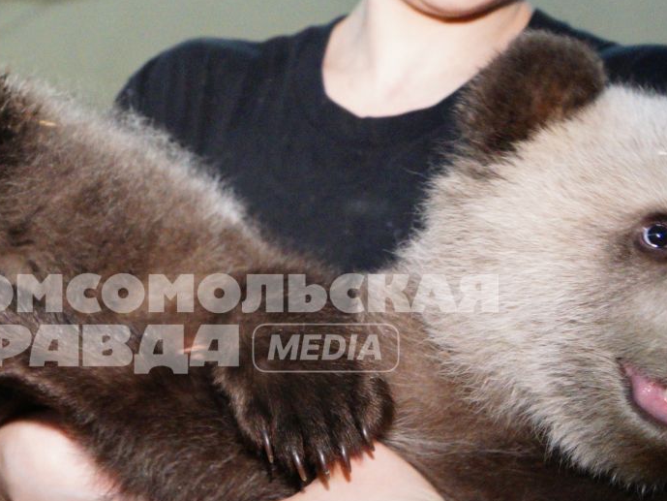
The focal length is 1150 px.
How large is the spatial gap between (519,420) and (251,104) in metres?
0.80

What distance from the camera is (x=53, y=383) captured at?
4.56ft

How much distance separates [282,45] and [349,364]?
90 centimetres

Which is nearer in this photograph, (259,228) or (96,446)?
(96,446)

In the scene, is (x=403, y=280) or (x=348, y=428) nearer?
(x=348, y=428)

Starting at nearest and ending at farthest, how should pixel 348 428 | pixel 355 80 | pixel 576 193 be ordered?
1. pixel 348 428
2. pixel 576 193
3. pixel 355 80

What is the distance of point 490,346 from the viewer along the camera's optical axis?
5.00 feet

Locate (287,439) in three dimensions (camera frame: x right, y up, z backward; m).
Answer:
(-0.05, -0.21, -1.31)

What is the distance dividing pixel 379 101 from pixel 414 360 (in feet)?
1.81

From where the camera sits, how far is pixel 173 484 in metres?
1.40

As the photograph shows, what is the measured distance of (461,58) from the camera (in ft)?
6.50

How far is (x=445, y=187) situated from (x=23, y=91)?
61 centimetres

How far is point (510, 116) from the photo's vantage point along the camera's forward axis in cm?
164

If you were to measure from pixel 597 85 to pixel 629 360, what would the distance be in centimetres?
41

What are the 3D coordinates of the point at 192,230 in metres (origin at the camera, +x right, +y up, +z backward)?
(-0.19, 0.03, -1.51)

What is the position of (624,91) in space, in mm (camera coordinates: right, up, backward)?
(398, 219, -1731)

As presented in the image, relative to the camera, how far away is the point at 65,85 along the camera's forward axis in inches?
74.7

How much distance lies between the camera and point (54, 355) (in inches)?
54.6

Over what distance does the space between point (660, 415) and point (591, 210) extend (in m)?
0.30

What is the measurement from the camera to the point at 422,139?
73.1 inches

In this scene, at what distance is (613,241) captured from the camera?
60.8 inches

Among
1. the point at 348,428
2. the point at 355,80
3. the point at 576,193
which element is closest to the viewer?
the point at 348,428
